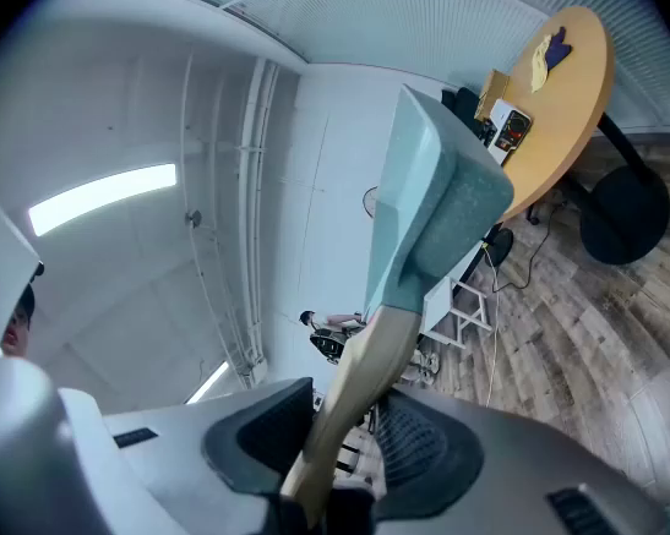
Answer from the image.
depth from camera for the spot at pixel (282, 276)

10.0 ft

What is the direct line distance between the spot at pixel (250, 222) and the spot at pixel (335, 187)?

3.7 ft

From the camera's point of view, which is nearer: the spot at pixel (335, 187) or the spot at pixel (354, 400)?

the spot at pixel (354, 400)

